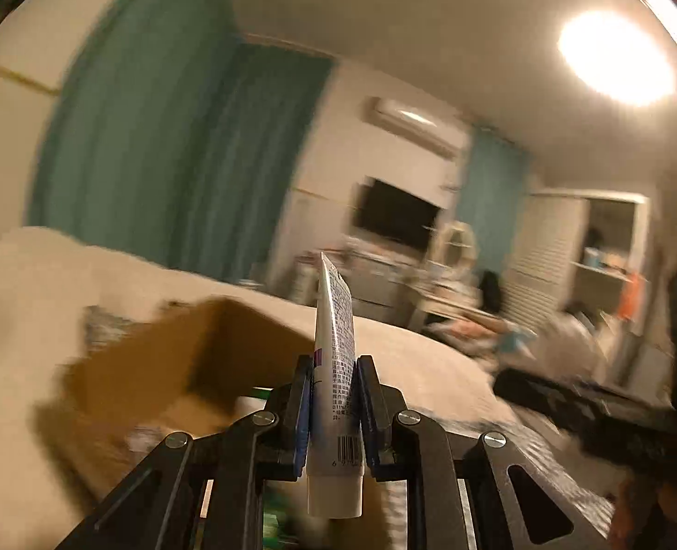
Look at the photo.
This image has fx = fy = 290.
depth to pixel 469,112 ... 2.2 m
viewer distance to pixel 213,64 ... 1.6 m
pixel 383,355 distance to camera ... 0.6 m
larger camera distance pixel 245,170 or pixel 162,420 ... pixel 245,170
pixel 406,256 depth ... 2.4 m
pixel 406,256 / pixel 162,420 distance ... 2.3 m
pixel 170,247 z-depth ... 2.0 m
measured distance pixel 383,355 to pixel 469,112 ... 2.7 m
